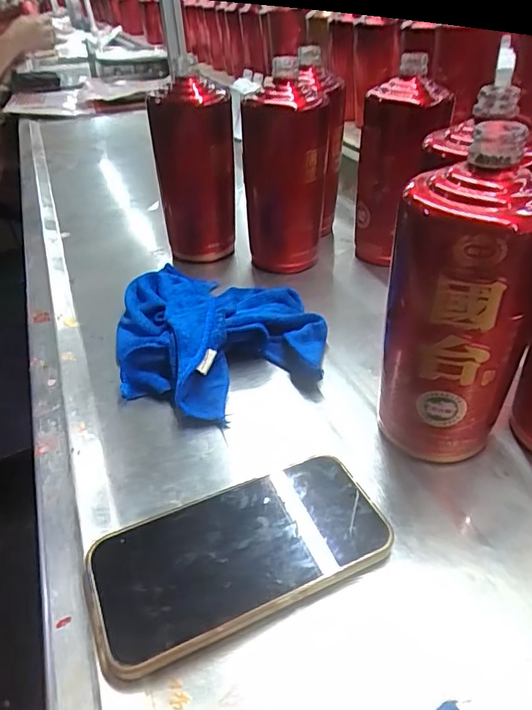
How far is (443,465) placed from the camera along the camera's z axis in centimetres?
34.0

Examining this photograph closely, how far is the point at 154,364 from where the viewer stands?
15.97 inches

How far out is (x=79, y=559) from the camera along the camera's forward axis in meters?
0.29

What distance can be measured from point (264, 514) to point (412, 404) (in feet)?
0.36

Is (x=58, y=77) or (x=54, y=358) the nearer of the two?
(x=54, y=358)

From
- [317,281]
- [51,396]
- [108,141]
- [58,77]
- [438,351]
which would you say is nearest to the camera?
[438,351]

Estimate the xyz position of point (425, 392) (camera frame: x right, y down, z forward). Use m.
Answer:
(0.093, 0.022, 0.301)

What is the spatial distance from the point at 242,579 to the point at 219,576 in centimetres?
1.2

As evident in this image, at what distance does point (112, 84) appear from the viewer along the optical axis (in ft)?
4.12

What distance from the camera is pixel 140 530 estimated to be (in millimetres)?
296

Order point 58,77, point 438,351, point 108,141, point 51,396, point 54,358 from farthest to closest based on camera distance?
point 58,77, point 108,141, point 54,358, point 51,396, point 438,351

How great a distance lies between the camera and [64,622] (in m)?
0.26

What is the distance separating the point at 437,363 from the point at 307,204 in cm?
27.3

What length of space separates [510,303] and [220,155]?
31.1 cm

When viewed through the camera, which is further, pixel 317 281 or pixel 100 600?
pixel 317 281

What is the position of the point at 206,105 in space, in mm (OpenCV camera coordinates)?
(-56, -236, 488)

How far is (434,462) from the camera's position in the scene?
338 mm

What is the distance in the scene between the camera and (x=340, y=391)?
411 mm

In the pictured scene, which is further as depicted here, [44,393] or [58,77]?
[58,77]

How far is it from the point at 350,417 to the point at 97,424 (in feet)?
0.65

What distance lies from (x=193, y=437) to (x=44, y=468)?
3.95 inches

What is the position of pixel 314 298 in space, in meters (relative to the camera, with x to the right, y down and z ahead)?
(0.048, -0.056, 0.510)

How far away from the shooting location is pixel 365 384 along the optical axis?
40.6cm
